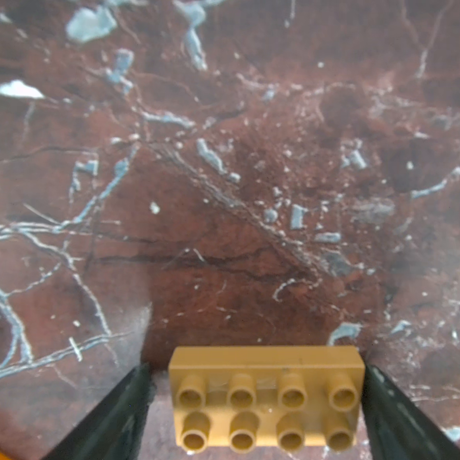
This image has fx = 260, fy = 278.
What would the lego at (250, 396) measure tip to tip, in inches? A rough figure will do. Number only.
2
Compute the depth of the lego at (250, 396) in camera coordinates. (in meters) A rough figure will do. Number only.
0.08
